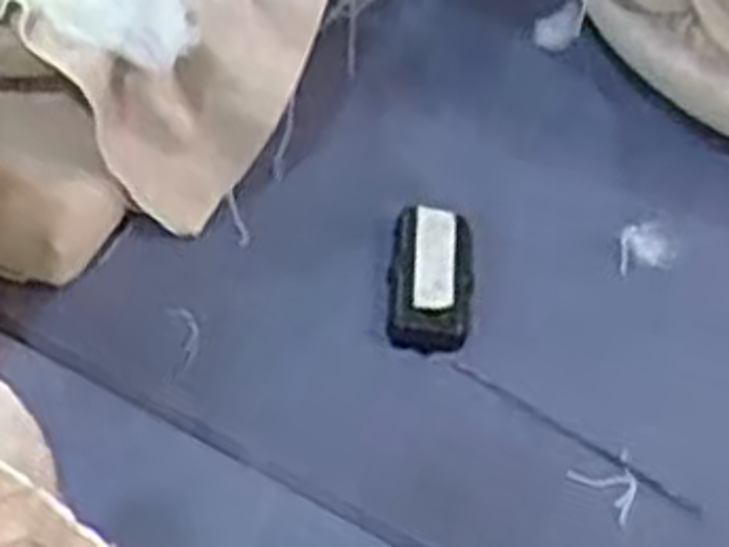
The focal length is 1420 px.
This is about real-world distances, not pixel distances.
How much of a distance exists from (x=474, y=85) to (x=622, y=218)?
0.513 feet

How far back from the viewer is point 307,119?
3.217ft

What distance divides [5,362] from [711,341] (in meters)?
0.457

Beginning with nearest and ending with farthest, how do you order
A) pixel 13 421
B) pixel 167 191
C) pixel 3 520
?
pixel 3 520, pixel 13 421, pixel 167 191

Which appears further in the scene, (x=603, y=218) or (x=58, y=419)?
(x=603, y=218)

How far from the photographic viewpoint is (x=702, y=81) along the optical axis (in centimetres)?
96.0

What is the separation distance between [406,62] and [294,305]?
0.232 metres

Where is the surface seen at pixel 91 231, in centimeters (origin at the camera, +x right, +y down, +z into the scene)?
(-17.4, -2.7, 90.0)

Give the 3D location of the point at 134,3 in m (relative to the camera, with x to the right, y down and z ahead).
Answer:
(-0.143, -0.168, 0.868)

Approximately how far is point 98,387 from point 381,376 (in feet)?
0.574

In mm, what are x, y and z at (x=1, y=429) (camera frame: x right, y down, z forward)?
(-149, 64, 574)

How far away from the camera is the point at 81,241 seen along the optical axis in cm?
89.1

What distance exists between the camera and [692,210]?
957 millimetres

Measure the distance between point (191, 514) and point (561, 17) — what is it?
47.9 centimetres

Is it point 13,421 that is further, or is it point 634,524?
point 634,524

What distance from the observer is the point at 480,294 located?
968mm

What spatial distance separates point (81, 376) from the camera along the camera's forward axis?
87.1 centimetres

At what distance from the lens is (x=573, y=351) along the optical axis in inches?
37.37

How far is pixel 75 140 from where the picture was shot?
899 mm

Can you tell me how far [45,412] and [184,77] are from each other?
23.2 centimetres

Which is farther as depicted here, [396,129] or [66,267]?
[396,129]

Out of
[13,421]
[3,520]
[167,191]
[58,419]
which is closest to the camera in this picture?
[3,520]

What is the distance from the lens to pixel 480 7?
3.601 feet
